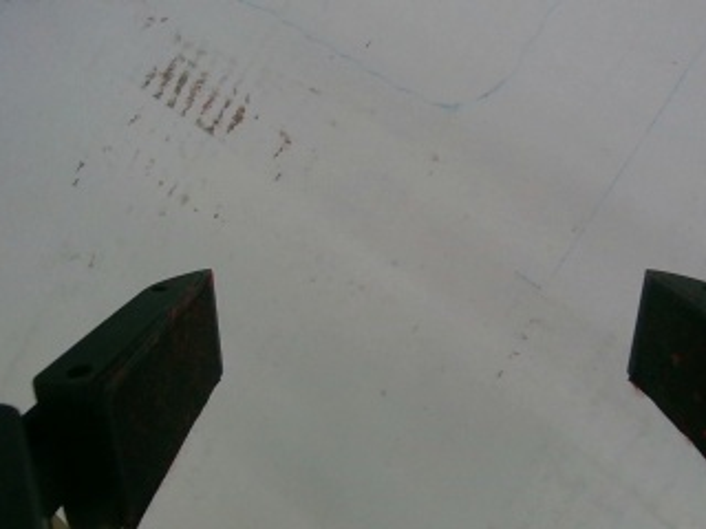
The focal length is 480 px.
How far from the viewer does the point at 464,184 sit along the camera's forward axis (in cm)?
25.7

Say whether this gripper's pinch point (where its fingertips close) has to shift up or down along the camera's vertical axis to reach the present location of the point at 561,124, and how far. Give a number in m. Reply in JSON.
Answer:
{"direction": "up", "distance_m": 0.081}

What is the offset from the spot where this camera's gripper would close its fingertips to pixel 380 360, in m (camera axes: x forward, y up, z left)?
(0.144, -0.045, 0.000)

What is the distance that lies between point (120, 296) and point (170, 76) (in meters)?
0.143

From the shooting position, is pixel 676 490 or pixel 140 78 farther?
pixel 140 78

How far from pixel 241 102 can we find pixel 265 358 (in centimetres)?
15.5

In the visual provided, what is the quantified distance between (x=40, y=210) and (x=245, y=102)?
15.5 centimetres

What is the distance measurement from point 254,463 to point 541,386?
15.9 cm

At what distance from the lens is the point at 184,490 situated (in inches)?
10.81

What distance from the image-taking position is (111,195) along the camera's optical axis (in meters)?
0.311

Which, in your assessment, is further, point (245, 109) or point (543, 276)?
point (245, 109)

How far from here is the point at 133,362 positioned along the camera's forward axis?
0.224ft

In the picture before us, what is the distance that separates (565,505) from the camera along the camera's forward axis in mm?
225

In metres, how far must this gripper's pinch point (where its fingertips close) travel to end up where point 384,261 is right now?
0.151

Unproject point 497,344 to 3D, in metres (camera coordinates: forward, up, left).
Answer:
(0.242, -0.041, -0.074)

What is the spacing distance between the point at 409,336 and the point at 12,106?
313 mm

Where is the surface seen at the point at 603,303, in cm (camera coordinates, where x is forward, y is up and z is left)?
(23.2, -1.9, -12.5)

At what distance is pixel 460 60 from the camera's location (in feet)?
0.872

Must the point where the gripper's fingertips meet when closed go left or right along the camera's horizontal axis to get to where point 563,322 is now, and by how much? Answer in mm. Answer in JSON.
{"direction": "right", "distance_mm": 91}

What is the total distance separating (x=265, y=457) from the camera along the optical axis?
0.265 meters

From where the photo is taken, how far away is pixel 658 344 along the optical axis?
0.087 m

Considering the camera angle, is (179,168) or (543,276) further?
(179,168)

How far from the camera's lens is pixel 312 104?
0.285m

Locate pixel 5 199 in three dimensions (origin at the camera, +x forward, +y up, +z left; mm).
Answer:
(331, 44, 232)

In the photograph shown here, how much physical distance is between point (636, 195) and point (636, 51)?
0.254 ft
